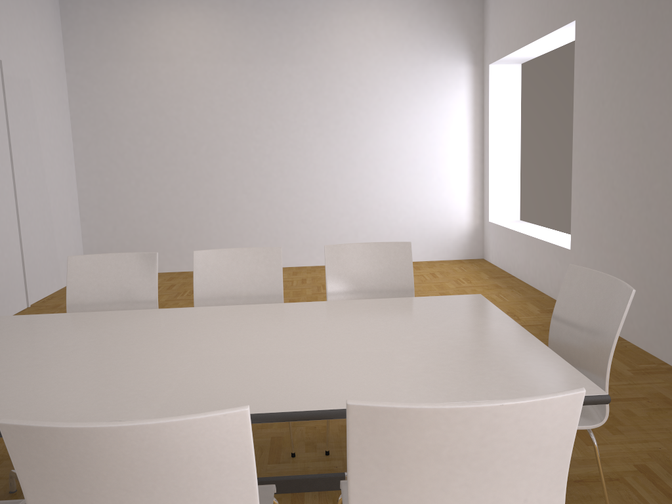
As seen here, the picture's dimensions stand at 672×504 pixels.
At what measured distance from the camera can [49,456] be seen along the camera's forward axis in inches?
43.9

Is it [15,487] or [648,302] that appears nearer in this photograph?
[15,487]

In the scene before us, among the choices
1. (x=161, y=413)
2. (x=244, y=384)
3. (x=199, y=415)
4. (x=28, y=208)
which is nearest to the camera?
(x=199, y=415)

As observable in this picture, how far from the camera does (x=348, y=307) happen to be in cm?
263

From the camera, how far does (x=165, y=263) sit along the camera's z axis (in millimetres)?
7509

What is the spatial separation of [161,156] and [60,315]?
494 centimetres

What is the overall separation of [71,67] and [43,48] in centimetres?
58

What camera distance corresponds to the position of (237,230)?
750 centimetres

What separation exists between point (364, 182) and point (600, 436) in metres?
5.04

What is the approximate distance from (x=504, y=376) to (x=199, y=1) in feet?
21.8

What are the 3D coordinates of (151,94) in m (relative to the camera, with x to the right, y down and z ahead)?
(-2.29, -1.80, 7.21)

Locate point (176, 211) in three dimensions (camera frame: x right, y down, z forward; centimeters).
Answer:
(-204, -36, 742)

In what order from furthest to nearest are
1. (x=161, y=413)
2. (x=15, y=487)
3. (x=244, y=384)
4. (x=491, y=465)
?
1. (x=15, y=487)
2. (x=244, y=384)
3. (x=161, y=413)
4. (x=491, y=465)

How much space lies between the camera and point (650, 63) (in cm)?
382

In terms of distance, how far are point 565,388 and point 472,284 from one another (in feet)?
15.2

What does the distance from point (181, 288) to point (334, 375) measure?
502cm

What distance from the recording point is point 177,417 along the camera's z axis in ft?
3.56

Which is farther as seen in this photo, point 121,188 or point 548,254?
point 121,188

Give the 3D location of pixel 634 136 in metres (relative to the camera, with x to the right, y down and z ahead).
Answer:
(2.07, -0.71, 4.03)

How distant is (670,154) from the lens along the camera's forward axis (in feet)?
12.0

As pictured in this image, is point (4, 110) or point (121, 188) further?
point (121, 188)

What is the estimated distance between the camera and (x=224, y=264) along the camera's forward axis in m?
3.13

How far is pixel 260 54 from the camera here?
23.6 ft
